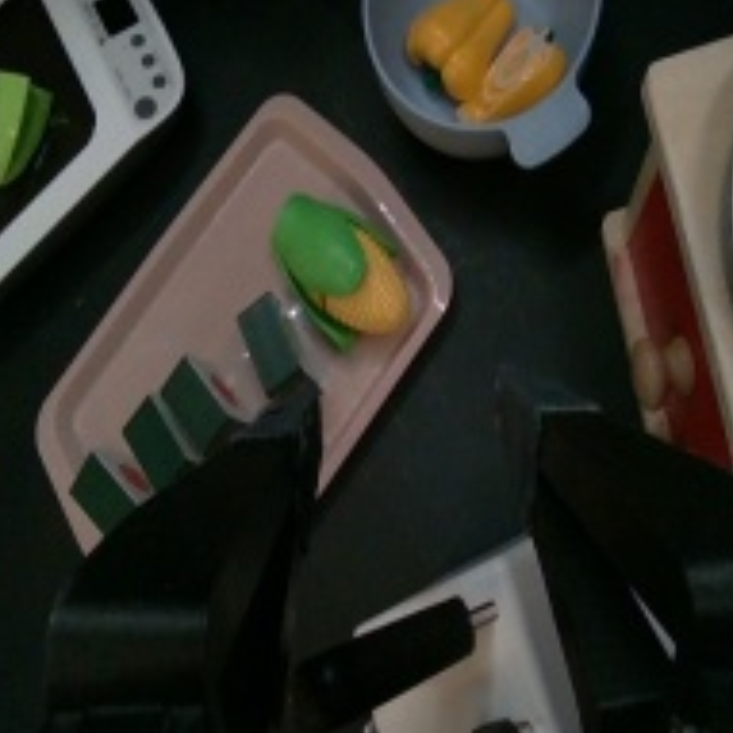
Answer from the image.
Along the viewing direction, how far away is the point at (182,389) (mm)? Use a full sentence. The distance from the camera to the point at (182,389) is 304 millimeters.
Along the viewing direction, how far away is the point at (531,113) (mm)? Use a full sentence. The distance from the camera to the point at (531,113) is 275 millimeters.
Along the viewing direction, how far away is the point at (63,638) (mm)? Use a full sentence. The distance from the camera to the point at (63,638) is 72 millimeters.
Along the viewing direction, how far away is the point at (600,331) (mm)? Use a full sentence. The distance from the camera to the point at (600,331) is 301 millimeters.
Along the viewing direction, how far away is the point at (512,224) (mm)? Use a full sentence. The distance from the camera to the point at (512,224) is 321 millimeters.
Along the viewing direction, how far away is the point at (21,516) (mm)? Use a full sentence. The distance from the camera to the point at (21,516) is 351 millimeters.
